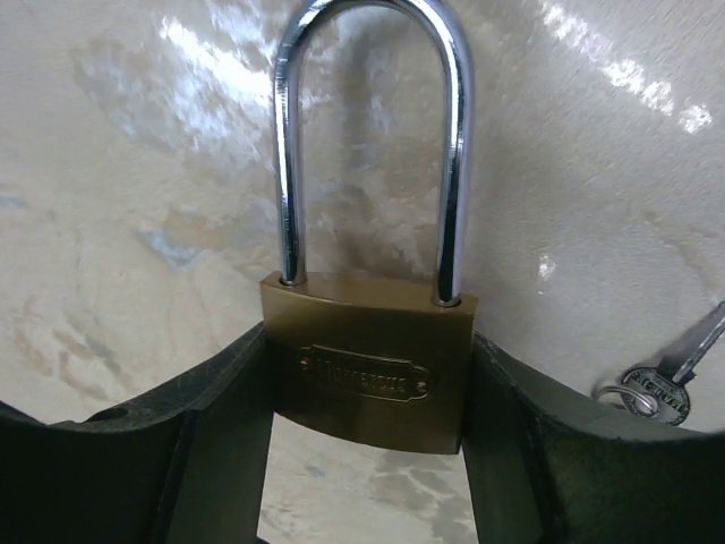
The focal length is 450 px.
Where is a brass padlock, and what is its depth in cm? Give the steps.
Location: (370, 351)
Edge pixels: (280, 227), (465, 227)
Apparent span = 465 - 280 = 185 px
True span ≈ 4.6 cm
Depth = focal length × true span / apparent span = 450 × 4.6 / 185 = 11.2 cm
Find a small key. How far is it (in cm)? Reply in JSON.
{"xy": [663, 382], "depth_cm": 14.1}
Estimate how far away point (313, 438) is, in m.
0.189
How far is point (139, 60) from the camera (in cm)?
12.8
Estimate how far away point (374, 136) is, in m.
0.125
